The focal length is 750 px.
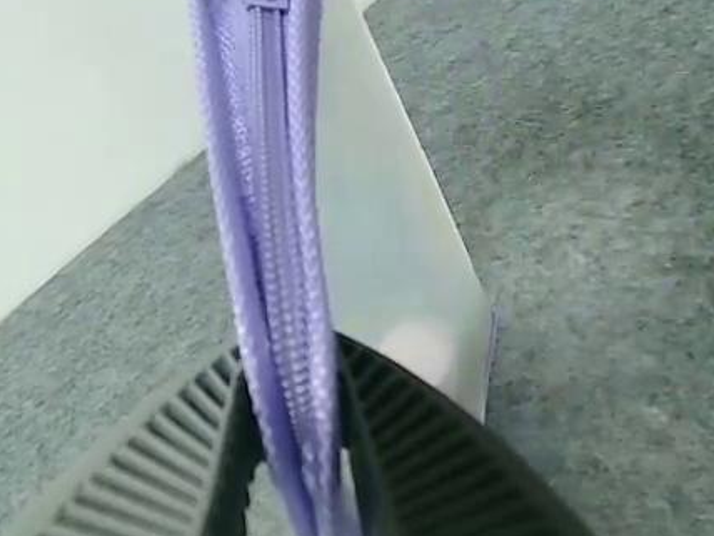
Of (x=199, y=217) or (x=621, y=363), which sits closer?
(x=621, y=363)

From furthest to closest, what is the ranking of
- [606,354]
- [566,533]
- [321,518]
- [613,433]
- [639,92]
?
1. [639,92]
2. [606,354]
3. [613,433]
4. [321,518]
5. [566,533]

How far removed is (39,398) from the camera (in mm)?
434

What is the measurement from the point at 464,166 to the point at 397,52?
0.16m

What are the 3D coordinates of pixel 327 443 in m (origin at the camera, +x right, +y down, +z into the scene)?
(-0.004, 0.026, 0.115)

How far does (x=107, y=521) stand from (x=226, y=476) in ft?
0.05

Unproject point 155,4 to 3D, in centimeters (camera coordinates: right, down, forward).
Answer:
(-13.9, -18.2, 50.9)

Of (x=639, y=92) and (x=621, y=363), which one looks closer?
(x=621, y=363)

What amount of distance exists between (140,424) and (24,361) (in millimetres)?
400

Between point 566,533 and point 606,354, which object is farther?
point 606,354

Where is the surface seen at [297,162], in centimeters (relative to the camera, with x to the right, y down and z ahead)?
(-1.0, -1.7, 12.1)

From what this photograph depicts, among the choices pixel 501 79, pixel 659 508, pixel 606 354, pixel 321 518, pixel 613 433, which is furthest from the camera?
pixel 501 79

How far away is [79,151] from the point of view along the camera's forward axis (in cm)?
50.7

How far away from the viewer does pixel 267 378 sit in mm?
116

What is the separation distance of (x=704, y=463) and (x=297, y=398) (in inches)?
8.20

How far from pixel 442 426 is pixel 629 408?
21.3 centimetres

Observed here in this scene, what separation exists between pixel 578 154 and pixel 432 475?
33.7cm

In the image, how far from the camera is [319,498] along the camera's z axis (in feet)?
0.39

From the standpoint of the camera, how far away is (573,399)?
307mm

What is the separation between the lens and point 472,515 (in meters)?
0.09

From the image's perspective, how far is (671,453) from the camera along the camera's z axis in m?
0.28

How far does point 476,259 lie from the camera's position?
379 mm

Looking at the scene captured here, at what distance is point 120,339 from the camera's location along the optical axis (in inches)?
17.41
